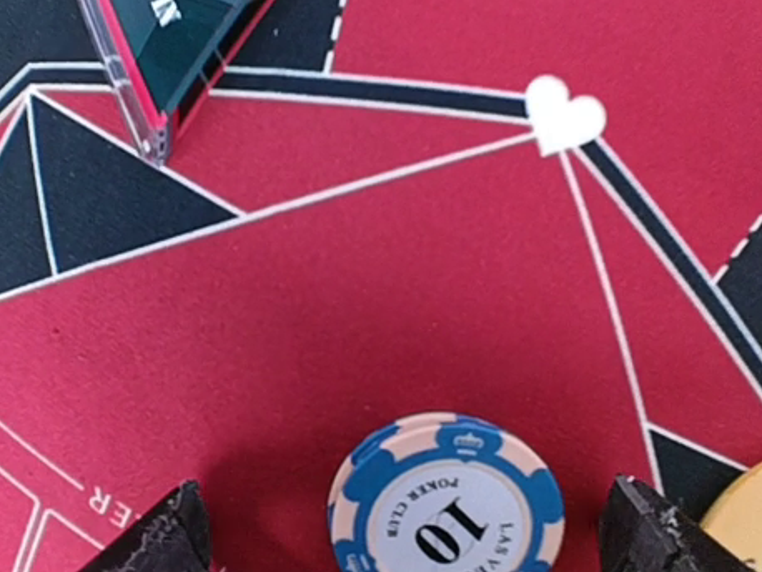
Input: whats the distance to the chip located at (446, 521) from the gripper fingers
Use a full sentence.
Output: Measured from the fingertips, the chip located at (446, 521) is 10 millimeters away.
